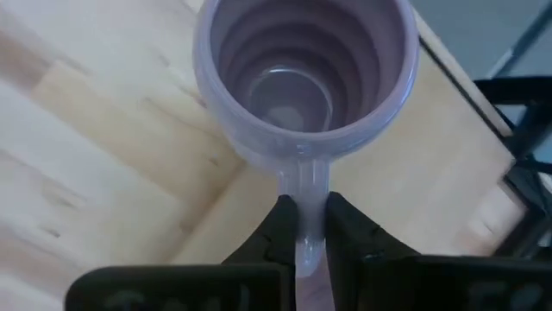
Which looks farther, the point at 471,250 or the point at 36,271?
the point at 471,250

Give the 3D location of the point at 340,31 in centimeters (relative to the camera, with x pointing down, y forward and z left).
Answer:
(-5.8, 13.0, -3.0)

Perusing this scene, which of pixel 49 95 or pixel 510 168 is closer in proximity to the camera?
pixel 49 95

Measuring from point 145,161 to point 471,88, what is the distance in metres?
0.311

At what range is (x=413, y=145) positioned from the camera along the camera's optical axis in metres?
0.234

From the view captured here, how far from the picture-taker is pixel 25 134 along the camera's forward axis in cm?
21.4

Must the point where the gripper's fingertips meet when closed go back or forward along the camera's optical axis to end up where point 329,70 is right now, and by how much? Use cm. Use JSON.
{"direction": "forward", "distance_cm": 3.8}

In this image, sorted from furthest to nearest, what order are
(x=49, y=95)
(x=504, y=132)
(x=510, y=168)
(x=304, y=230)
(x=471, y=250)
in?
(x=471, y=250), (x=504, y=132), (x=510, y=168), (x=49, y=95), (x=304, y=230)

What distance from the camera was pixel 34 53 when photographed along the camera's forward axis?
0.207 metres

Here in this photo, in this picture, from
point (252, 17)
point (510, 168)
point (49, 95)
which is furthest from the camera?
point (510, 168)

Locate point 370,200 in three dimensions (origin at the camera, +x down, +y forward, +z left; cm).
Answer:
(3.6, 23.5, -7.9)

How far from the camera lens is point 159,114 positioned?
231 mm

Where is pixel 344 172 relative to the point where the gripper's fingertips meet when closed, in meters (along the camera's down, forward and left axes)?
(-0.007, 0.116, -0.044)

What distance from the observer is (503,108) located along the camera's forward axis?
0.302 metres

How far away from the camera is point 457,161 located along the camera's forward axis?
24.6cm

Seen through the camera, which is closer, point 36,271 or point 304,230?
point 304,230

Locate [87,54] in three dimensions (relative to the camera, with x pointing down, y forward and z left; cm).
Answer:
(-7.9, 21.4, 14.6)

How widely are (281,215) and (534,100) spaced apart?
32.8 cm

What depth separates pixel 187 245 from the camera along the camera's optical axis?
0.689 feet

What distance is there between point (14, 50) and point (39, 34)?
0.068 feet

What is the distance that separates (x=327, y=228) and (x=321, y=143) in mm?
28

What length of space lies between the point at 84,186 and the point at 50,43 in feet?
0.365

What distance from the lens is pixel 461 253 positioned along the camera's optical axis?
0.324 meters

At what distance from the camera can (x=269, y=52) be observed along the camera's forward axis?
144 mm

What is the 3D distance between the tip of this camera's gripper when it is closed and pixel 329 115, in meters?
0.066

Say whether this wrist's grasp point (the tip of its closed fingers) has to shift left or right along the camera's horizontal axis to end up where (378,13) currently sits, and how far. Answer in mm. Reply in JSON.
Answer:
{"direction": "right", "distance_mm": 31}

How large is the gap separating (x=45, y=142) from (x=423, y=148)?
0.307 metres
